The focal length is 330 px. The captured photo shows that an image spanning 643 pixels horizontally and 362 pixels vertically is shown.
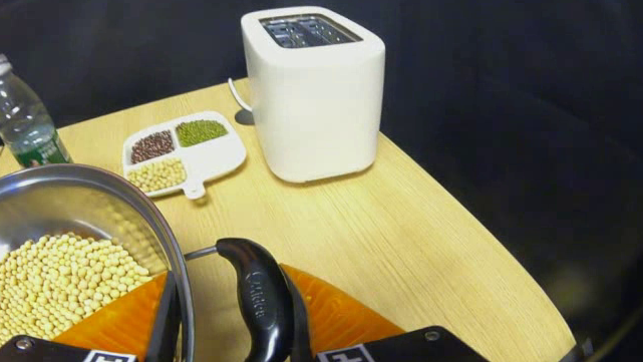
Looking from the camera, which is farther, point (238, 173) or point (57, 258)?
point (238, 173)

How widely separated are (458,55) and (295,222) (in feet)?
1.763

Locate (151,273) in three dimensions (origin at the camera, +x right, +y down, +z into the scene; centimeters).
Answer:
(-10.1, 7.1, 17.5)

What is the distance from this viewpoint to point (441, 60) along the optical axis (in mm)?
622

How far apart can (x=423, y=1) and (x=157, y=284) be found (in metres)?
0.711

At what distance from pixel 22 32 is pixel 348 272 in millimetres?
663

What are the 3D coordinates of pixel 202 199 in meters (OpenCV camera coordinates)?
(-0.126, 0.024, 0.326)

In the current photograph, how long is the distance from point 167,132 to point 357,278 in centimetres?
33.1

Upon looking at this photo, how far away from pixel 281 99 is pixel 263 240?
145 millimetres

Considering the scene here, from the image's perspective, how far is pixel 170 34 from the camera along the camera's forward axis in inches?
19.73

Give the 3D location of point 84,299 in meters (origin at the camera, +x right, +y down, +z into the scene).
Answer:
(-0.142, 0.098, 0.154)

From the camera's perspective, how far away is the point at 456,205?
0.320 m

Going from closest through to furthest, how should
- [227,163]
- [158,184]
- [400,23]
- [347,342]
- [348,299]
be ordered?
[347,342] → [348,299] → [158,184] → [227,163] → [400,23]

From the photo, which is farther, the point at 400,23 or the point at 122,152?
the point at 400,23

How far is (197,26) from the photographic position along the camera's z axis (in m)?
0.519

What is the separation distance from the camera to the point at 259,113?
342 mm

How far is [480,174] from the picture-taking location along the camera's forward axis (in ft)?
2.313

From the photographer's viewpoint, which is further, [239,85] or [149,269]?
[239,85]

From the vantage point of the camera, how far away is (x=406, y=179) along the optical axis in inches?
13.77

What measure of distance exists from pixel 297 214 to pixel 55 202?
0.716ft

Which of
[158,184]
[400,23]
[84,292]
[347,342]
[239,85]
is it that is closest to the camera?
[347,342]

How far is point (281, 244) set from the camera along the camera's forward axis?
0.946ft

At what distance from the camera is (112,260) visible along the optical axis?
0.586 feet
